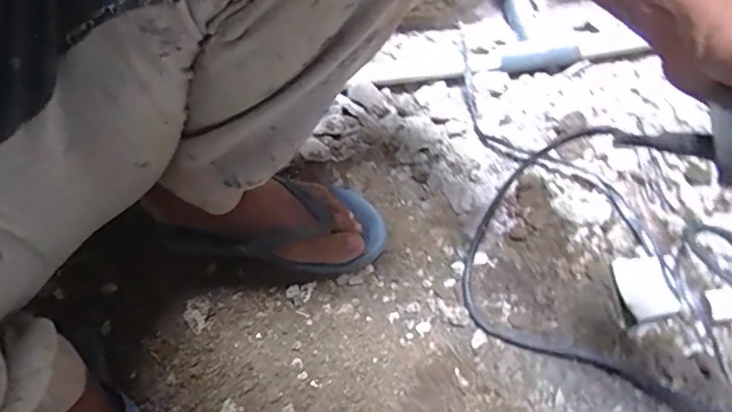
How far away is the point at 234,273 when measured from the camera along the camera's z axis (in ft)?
1.718

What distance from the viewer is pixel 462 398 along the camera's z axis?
0.462 meters

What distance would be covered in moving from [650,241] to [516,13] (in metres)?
0.334

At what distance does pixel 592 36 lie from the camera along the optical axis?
68.7cm

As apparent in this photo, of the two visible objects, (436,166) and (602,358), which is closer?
(602,358)

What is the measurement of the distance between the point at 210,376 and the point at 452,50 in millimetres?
482

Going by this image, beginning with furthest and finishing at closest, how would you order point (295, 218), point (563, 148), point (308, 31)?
point (563, 148) → point (295, 218) → point (308, 31)

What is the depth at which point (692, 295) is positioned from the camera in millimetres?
493

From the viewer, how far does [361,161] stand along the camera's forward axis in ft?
1.969

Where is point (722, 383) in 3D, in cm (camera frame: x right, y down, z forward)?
(30.8, 15.3, 44.6)

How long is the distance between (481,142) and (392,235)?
0.158 m

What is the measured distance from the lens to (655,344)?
1.544 ft

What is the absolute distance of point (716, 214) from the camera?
53.6cm

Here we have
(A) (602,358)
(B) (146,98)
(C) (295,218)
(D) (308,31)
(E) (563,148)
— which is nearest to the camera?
(D) (308,31)

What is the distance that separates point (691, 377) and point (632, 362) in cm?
4.7

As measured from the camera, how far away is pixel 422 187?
1.877 feet

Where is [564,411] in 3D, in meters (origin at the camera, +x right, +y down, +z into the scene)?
(0.172, 0.178, 0.446)

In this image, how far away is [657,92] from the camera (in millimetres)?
611

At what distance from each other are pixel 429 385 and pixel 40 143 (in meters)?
0.353

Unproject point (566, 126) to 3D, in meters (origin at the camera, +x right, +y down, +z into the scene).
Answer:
(0.228, -0.090, 0.586)

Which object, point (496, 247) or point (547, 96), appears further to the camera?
point (547, 96)

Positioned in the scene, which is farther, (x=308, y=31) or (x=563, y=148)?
(x=563, y=148)

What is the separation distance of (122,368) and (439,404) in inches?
11.67
